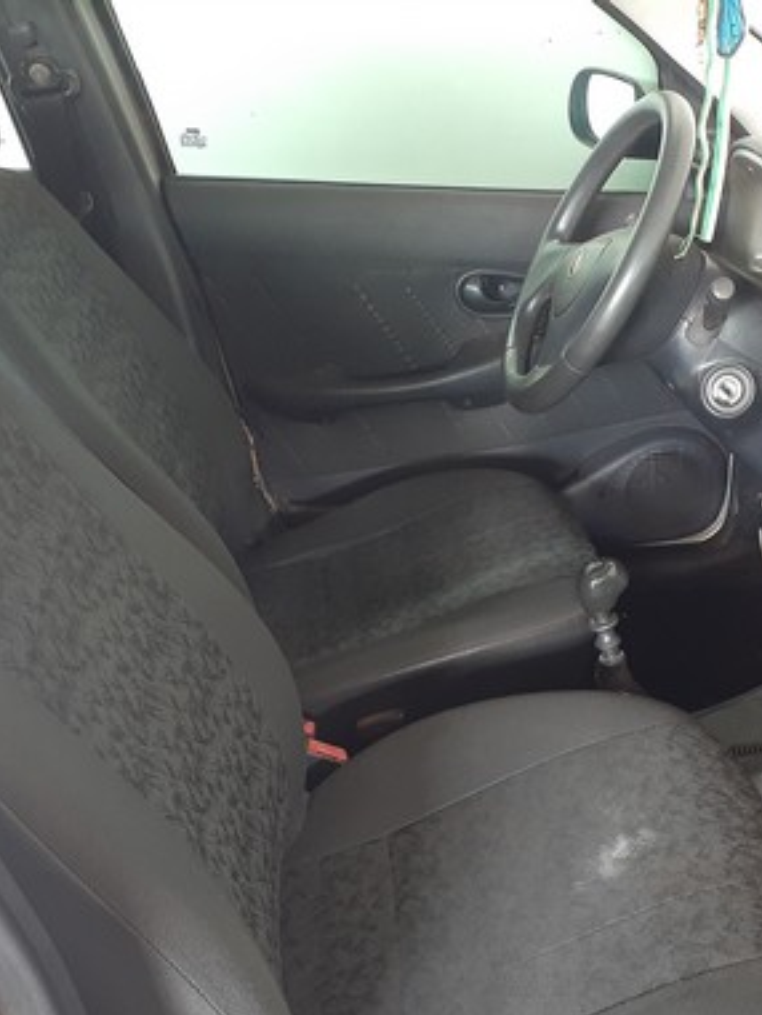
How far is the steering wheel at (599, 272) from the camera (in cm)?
150.3
